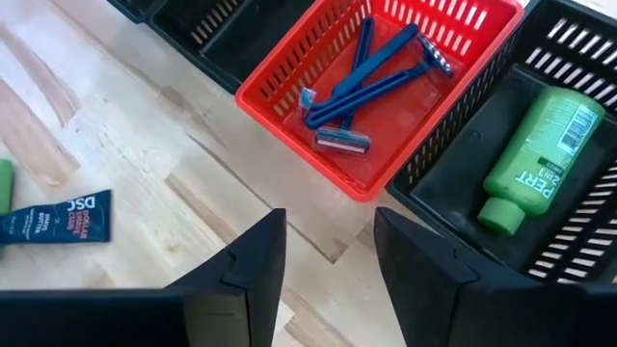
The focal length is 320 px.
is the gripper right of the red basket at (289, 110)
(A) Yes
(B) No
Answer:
A
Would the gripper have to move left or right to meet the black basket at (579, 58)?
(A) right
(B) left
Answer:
A
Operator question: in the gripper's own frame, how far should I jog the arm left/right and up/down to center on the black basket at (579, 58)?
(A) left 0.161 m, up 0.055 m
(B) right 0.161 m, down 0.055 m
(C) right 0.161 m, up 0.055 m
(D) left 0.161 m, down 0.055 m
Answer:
C
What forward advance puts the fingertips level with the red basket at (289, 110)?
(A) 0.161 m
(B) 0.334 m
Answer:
A
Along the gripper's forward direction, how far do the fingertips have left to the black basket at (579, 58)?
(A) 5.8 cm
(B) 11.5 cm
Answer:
B
